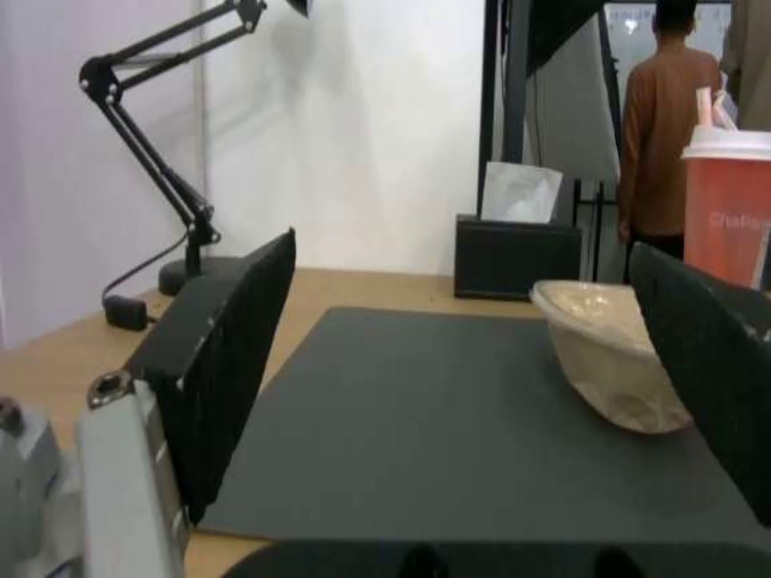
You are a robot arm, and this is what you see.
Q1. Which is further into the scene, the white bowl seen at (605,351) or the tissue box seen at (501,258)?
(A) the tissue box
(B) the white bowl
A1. A

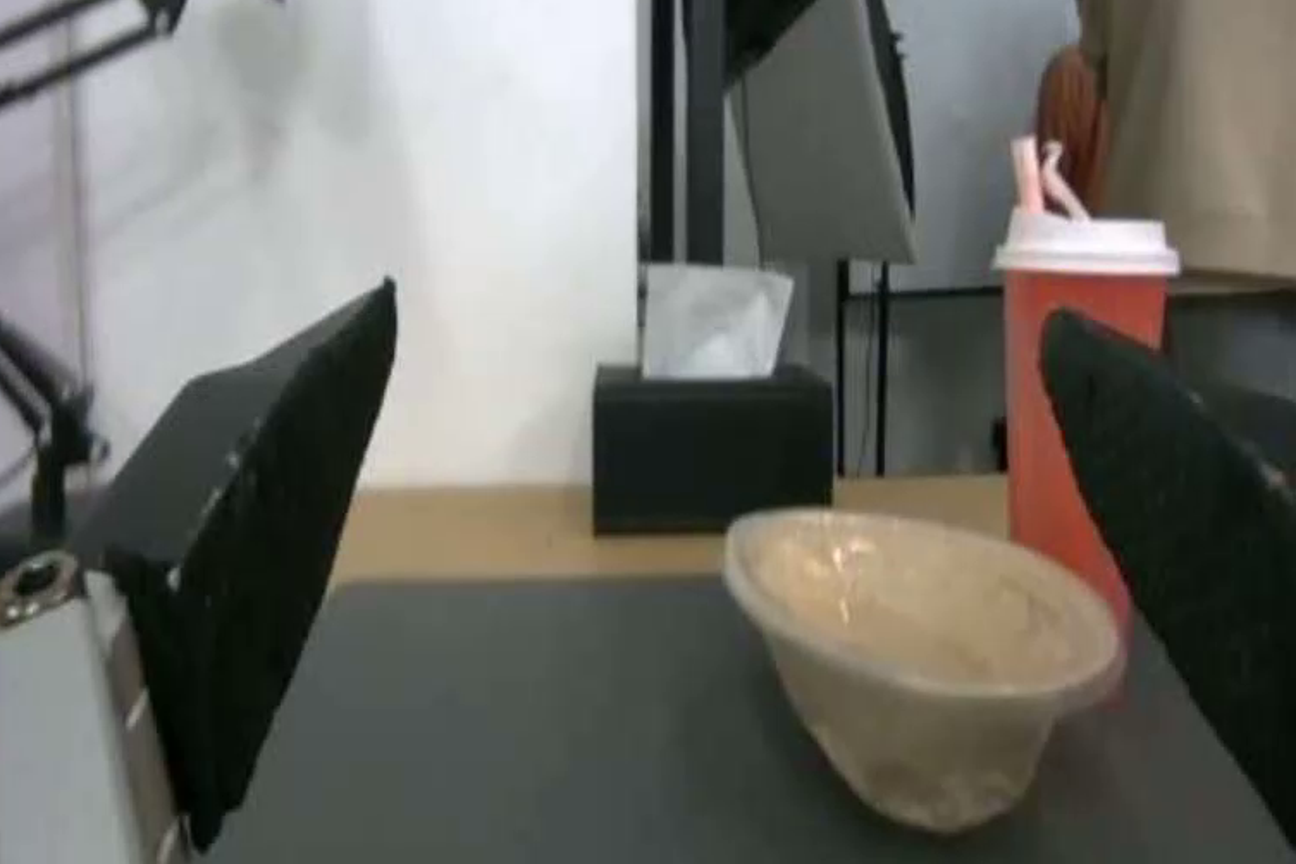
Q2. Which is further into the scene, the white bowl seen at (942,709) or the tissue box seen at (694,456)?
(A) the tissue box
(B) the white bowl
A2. A

